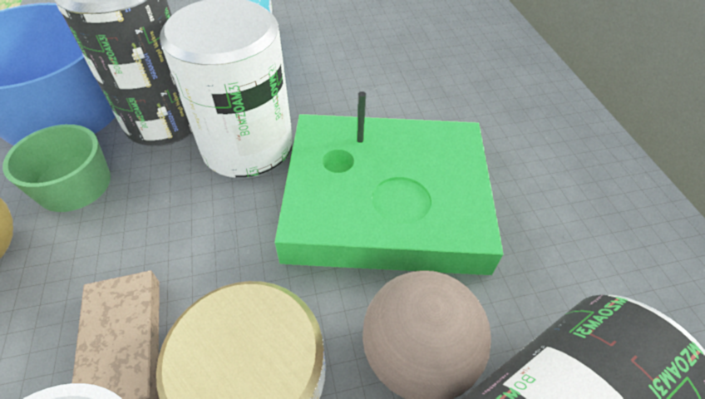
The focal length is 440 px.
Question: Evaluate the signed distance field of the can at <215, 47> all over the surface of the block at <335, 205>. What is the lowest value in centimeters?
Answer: approximately 0.6 centimetres

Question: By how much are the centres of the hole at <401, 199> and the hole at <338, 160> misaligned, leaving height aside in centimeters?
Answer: approximately 5.6 centimetres

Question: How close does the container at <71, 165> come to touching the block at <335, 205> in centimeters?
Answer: approximately 13.7 centimetres

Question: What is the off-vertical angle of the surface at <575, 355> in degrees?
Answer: approximately 56 deg

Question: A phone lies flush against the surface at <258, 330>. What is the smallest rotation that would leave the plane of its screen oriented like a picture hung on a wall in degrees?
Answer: approximately 90 deg

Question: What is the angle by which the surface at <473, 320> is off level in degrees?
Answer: approximately 36 deg

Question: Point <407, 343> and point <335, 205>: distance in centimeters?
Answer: approximately 11.6 centimetres

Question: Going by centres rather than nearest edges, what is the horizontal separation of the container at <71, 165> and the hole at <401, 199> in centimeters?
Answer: approximately 24.8 centimetres

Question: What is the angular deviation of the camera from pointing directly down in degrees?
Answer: approximately 38 deg

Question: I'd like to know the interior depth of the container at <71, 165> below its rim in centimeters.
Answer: approximately 2.8 centimetres

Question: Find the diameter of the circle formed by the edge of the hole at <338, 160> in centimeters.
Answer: approximately 2.4 centimetres

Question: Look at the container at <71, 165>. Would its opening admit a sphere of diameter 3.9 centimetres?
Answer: yes

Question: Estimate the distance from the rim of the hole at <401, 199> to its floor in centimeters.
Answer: approximately 0.3 centimetres

